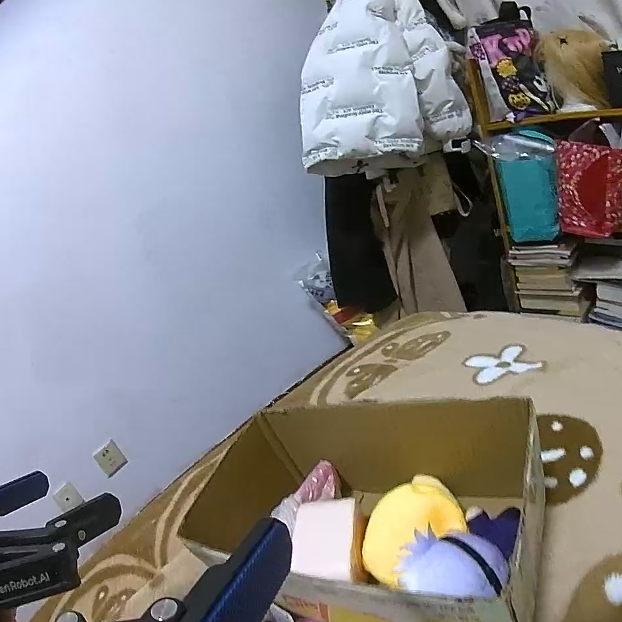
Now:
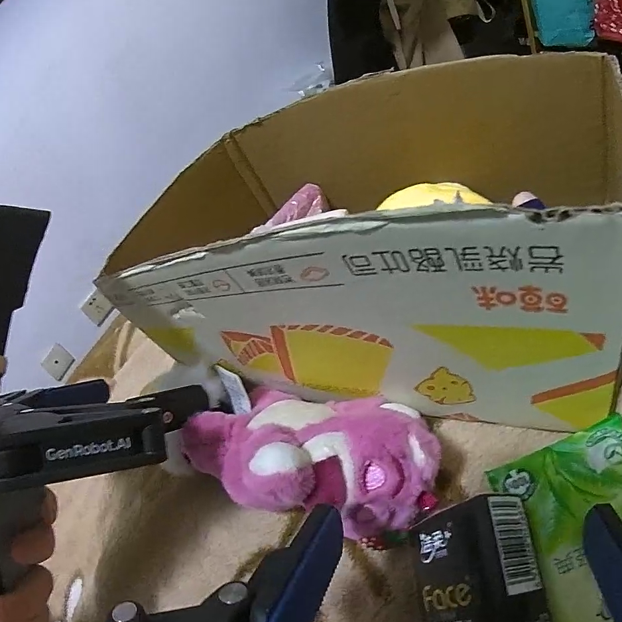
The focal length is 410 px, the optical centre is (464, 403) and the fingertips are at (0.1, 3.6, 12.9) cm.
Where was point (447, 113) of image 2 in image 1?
[425, 433]
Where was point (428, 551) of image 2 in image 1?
out of view
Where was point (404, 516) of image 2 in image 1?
out of view
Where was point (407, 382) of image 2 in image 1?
out of view
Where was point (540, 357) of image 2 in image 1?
out of view
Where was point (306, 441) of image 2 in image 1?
out of view
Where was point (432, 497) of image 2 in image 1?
out of view
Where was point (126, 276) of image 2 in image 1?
[206, 552]
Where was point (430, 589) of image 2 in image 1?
out of view
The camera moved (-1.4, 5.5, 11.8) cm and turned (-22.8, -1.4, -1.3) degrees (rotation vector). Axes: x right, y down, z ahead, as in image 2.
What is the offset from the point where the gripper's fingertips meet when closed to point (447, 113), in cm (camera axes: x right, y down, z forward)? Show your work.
In image 1: (425, 433)
Lens distortion: too large to triangulate
Depth by eye ≈ 18.0 cm
Right of the camera ≈ -0.9 cm
Down from the camera ≈ -15.6 cm
From the fingertips = (right, down, depth) - fingertips = (-0.9, -15.6, 18.0) - (0.1, 3.6, 12.9) = (-1.0, -19.2, 5.1) cm
Between the fingers? no
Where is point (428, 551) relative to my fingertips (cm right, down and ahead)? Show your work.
In image 1: out of view, so can't triangulate
Depth by eye ≈ 13.0 cm
Right of the camera ≈ -1.2 cm
Down from the camera ≈ 4.9 cm
From the fingertips = (right, down, depth) - fingertips = (-1.2, 4.9, 13.0) - (0.1, 3.6, 12.9) = (-1.3, 1.3, 0.1) cm
Between the fingers? maybe
